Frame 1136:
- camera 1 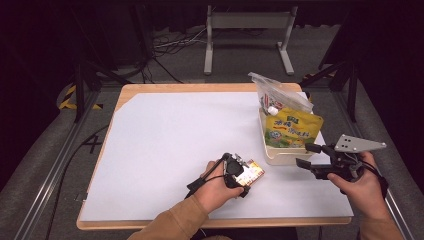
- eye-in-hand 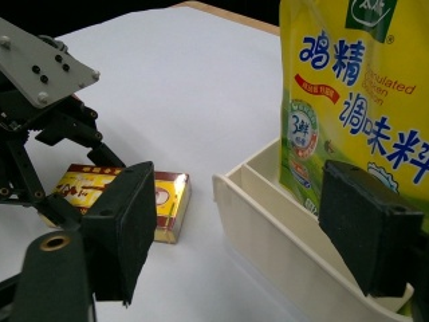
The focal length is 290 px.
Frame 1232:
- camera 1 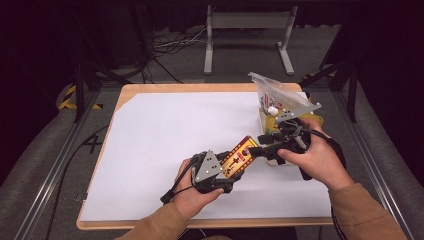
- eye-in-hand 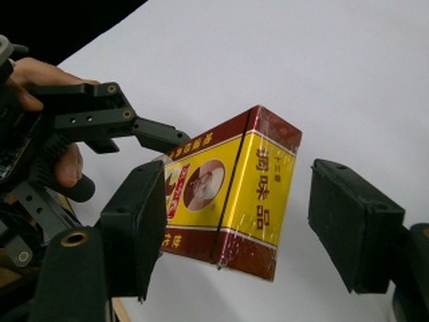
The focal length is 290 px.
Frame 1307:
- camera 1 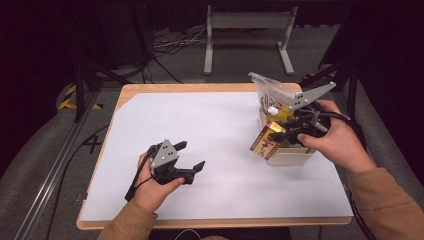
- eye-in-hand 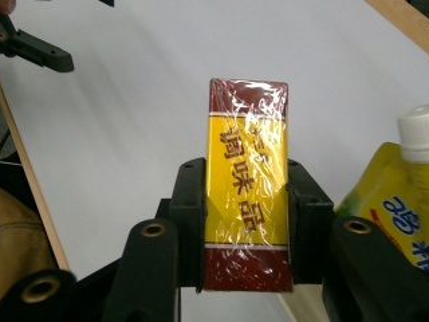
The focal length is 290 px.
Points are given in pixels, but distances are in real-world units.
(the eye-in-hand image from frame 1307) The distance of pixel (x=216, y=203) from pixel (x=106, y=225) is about 25.3cm.
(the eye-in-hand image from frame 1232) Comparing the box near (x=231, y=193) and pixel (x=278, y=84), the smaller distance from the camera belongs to the box near (x=231, y=193).
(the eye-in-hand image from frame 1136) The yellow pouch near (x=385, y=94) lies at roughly 12.2cm from the camera.
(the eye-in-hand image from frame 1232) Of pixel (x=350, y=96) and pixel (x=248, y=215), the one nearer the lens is pixel (x=248, y=215).
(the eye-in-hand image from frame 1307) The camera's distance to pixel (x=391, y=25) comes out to 40.8cm.
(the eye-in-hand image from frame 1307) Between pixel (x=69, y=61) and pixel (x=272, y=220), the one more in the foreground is pixel (x=272, y=220).
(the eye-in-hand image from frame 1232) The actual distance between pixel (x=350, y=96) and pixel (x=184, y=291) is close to 26.5cm.
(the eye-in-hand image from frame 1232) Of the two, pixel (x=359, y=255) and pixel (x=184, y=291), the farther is pixel (x=184, y=291).
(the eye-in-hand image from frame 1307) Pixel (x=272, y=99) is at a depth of 9.8cm.
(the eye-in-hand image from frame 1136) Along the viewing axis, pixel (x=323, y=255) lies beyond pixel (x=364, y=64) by 5.2cm.
